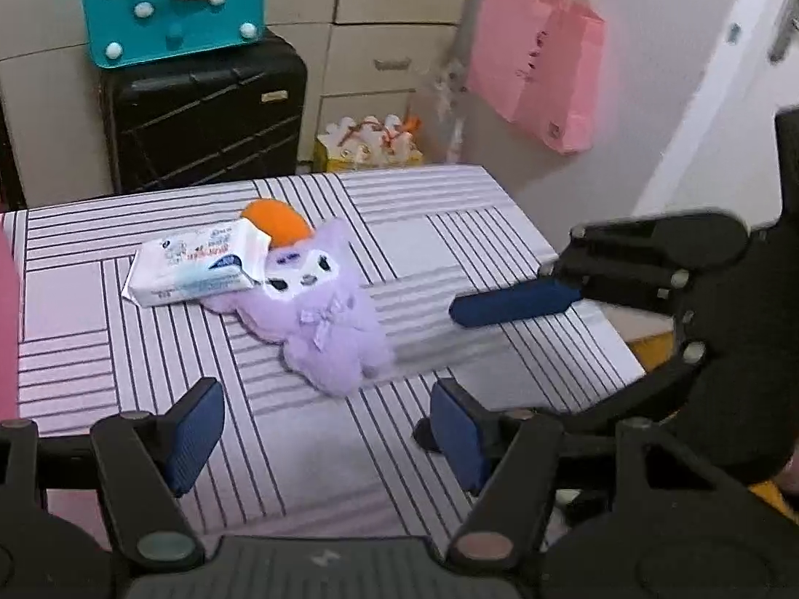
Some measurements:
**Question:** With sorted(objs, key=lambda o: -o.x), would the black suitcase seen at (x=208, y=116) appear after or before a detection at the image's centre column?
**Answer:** after

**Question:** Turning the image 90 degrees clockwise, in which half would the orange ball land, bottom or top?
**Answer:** top

